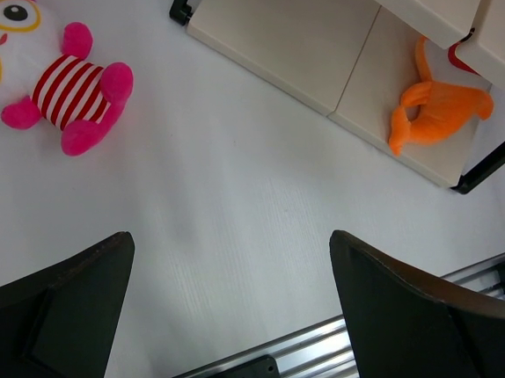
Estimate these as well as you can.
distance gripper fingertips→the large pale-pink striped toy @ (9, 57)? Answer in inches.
13.1 in
